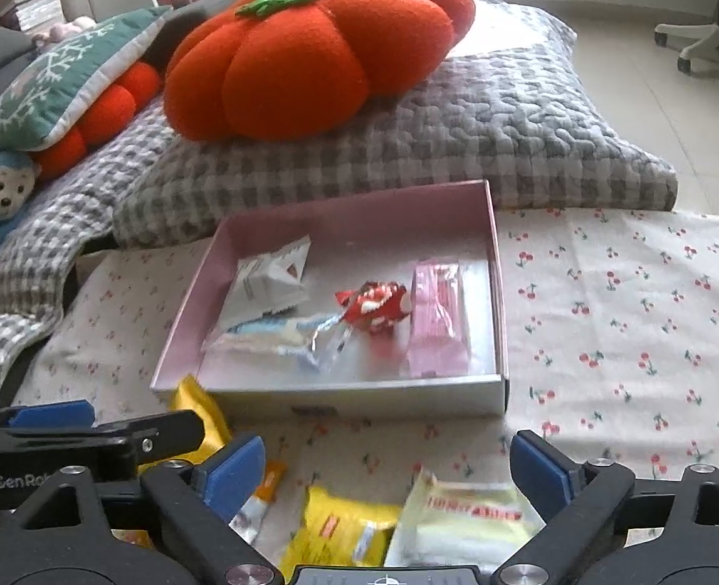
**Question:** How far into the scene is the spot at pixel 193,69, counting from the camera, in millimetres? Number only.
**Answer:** 439

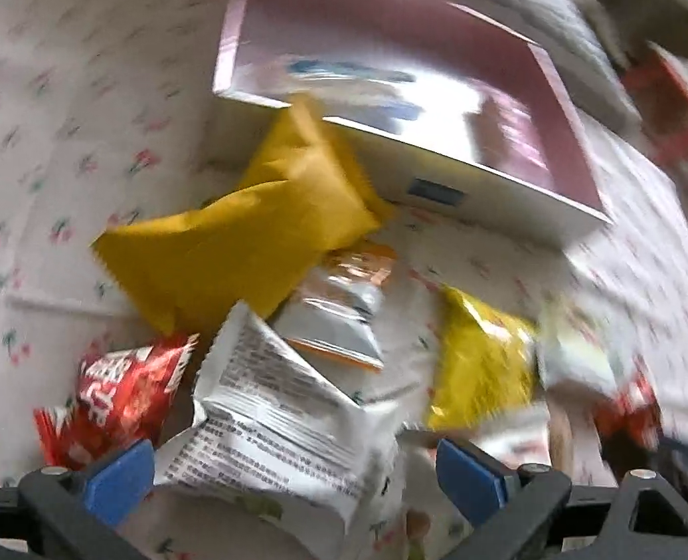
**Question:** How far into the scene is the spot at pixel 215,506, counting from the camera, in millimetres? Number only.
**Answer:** 172

